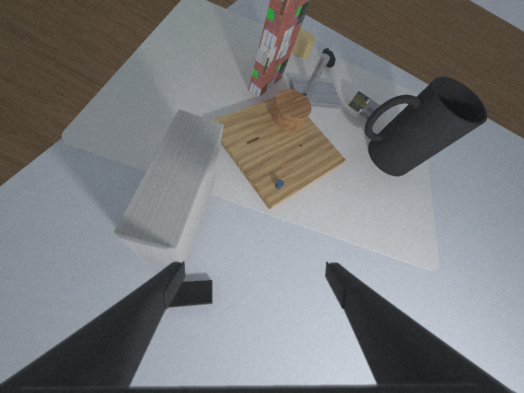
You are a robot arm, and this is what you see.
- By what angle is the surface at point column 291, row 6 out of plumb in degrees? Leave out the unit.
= 0
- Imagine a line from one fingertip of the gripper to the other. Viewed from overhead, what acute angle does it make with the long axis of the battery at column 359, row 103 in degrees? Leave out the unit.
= 33
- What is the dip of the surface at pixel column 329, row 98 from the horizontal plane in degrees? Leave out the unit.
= 1
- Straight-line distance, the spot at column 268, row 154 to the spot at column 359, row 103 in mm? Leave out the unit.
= 187
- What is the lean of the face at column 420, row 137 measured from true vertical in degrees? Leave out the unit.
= 0
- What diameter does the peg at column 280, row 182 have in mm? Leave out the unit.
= 9
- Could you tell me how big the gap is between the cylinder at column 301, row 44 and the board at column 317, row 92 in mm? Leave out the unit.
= 65
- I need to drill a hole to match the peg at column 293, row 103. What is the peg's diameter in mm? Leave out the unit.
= 50
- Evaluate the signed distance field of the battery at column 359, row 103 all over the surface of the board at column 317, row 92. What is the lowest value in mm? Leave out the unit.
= 17
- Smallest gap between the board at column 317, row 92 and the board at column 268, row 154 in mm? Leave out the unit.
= 4
